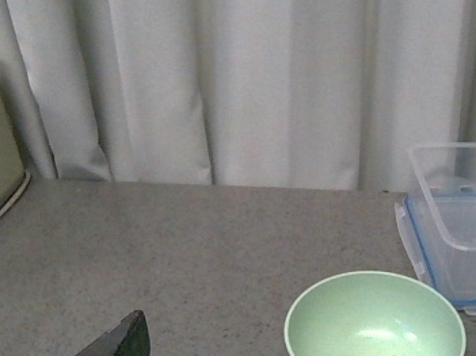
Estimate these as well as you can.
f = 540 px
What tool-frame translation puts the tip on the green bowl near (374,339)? 4.1 cm to the right, 26.0 cm down, 26.4 cm forward
